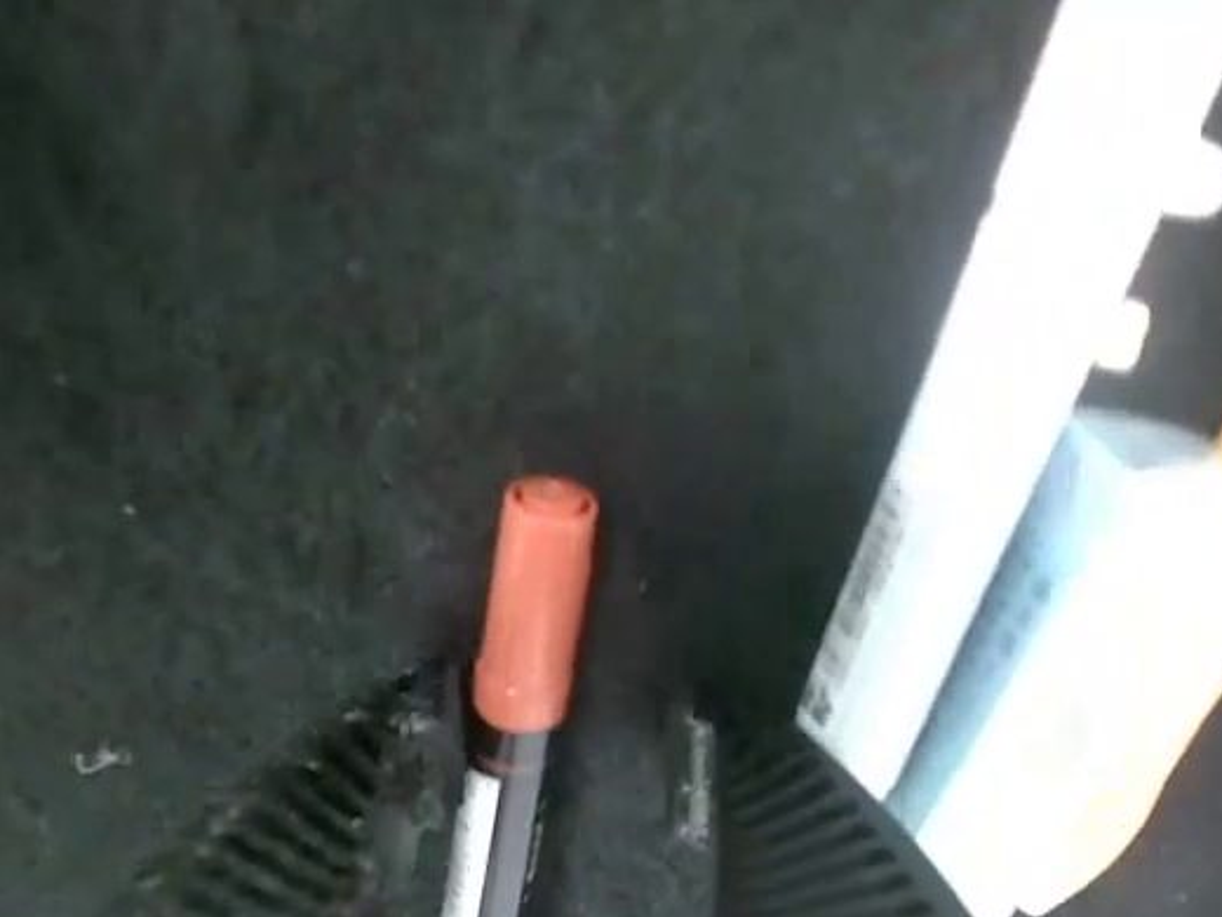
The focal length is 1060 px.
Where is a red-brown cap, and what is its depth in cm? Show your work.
Pixel: (544, 553)
Edge pixels: (489, 597), (584, 613)
Span in pixels = √((584 - 489)² + (613 - 597)²) = 96 px
Physical span ≈ 1.0 cm
Depth = focal length × physical span / span in pixels = 1060 × 1.0 / 96 = 11.0 cm
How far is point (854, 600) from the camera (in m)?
0.113
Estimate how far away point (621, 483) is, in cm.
11.1
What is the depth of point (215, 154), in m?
0.095
